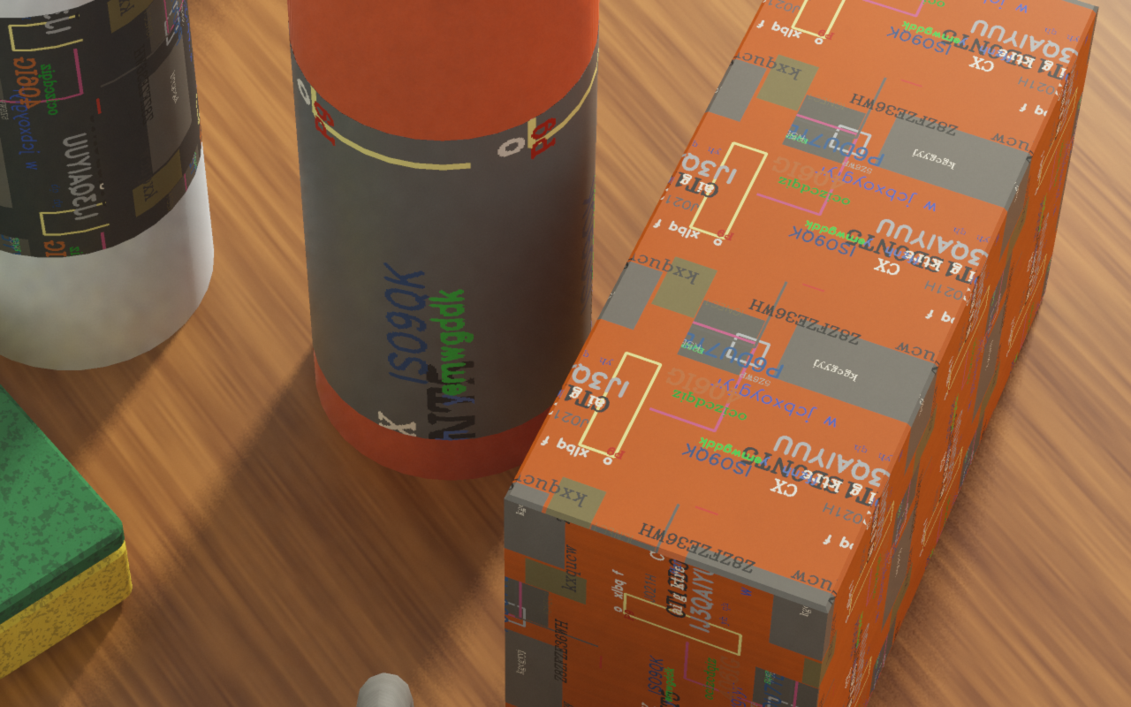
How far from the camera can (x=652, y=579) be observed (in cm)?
67.3

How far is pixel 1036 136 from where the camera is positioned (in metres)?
0.723

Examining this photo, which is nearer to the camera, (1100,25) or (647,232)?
(647,232)

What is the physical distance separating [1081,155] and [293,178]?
0.587ft

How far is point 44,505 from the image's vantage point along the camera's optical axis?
755 millimetres

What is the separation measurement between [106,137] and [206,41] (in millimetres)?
118

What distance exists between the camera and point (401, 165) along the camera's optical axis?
70.6 centimetres

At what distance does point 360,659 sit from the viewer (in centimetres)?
76.3

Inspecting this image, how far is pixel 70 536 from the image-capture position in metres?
0.750

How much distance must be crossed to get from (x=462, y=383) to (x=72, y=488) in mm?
82

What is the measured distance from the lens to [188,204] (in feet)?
2.589

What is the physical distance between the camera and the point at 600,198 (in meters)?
0.836

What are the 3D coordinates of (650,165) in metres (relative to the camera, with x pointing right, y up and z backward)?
(0.019, 0.043, -0.842)

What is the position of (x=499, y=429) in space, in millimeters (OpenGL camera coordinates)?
(-14, -16, -778)

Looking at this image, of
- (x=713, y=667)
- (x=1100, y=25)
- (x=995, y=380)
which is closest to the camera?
(x=713, y=667)

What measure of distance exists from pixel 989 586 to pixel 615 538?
13.5 cm

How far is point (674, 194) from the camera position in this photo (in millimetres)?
714

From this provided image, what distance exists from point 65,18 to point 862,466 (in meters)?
0.177

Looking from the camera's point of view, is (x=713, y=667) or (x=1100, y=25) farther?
(x=1100, y=25)

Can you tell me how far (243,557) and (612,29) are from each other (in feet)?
0.547

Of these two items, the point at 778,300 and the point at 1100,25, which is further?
the point at 1100,25

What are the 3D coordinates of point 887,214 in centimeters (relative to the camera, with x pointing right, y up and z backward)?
(6.2, 2.7, -71.1)

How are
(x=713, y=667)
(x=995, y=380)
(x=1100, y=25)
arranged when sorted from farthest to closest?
(x=1100, y=25)
(x=995, y=380)
(x=713, y=667)
